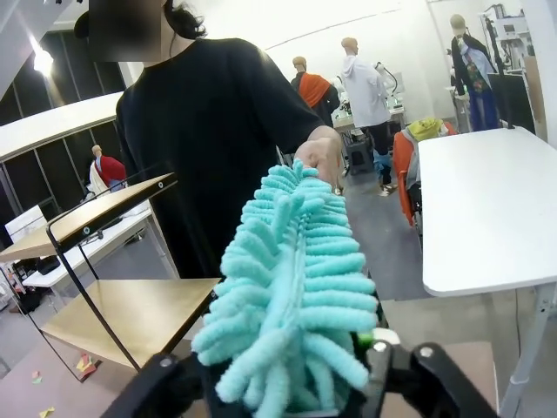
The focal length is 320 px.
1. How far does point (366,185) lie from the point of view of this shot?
It's roughly 349.2 cm from the lens.
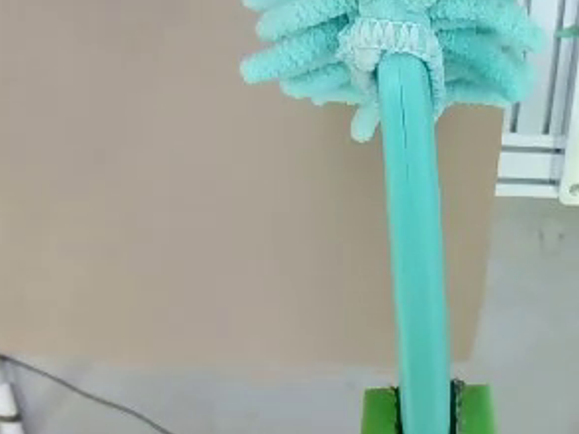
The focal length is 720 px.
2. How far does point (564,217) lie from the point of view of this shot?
It's roughly 134.7 cm from the lens.
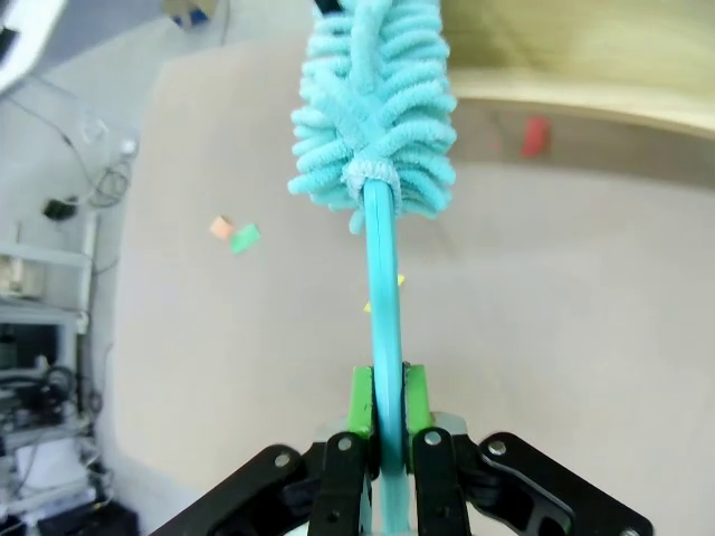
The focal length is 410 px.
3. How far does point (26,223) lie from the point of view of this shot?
It's roughly 192.5 cm from the lens.
